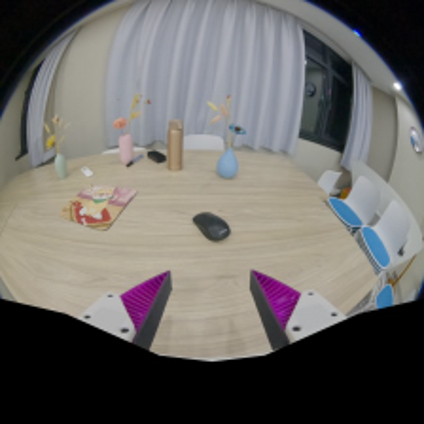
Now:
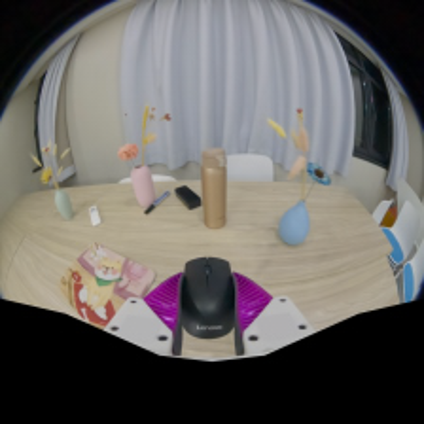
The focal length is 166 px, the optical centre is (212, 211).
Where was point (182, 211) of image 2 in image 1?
[152, 164]
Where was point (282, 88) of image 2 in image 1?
[236, 82]
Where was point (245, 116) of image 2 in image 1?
[202, 104]
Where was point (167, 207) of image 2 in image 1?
[142, 163]
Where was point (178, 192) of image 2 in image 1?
[149, 154]
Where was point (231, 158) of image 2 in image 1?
[189, 136]
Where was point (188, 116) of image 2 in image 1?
[157, 104]
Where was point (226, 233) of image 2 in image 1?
[182, 173]
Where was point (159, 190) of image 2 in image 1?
[135, 155]
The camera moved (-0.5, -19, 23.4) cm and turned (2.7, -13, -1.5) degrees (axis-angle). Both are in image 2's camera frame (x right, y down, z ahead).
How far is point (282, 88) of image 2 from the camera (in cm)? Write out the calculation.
In image 1: (236, 82)
Lens distortion: too large to triangulate
Depth ≈ 75.2 cm
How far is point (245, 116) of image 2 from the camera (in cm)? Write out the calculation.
In image 1: (202, 104)
Lens distortion: too large to triangulate
Depth ≈ 91.1 cm
